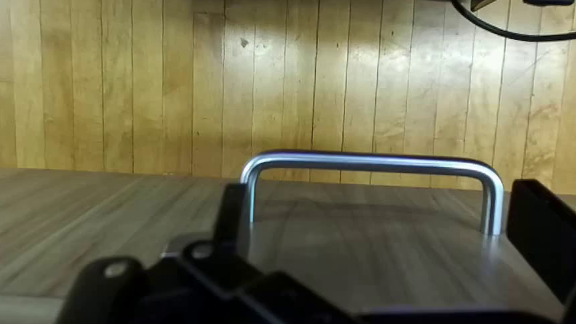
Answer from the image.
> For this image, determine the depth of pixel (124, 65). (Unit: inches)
35
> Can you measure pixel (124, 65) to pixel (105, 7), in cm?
10
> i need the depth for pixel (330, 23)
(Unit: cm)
85
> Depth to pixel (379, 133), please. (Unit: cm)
89
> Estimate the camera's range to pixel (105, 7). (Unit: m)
0.86
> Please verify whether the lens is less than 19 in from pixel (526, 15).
no
